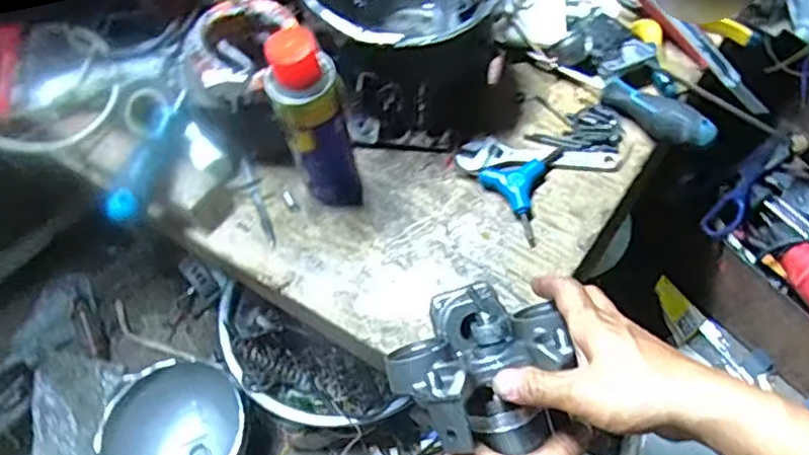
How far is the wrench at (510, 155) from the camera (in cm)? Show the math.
Edges: (454, 157), (619, 152)
Actual size across the line of sight ≈ 15.3 cm
Size in pixels = √((619 - 454)² + (157 - 152)²) = 165 px
Focal length ≈ 670 px
Depth = focal length × actual size / size in pixels = 670 × 15.3 / 165 = 62.1 cm
